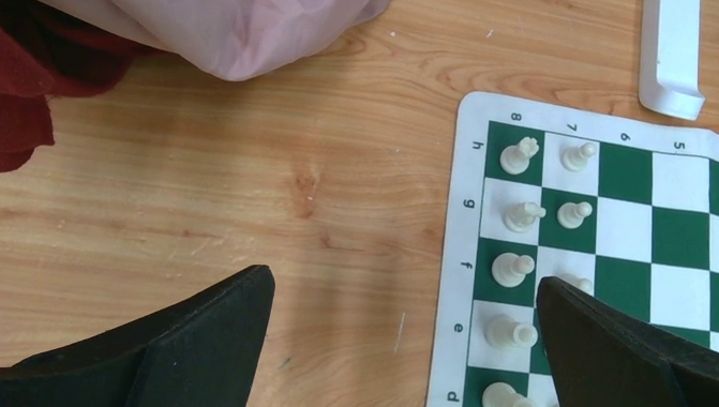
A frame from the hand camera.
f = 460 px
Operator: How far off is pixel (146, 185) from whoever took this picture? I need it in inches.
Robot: Close to 10.7 inches.
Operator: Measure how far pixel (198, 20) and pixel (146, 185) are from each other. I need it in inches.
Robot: roughly 5.2 inches
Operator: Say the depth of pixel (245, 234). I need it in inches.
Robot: That's 10.5 inches.
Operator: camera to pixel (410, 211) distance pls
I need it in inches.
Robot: Roughly 10.7 inches from the viewpoint.
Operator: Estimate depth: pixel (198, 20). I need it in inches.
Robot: Somewhere near 6.6 inches.
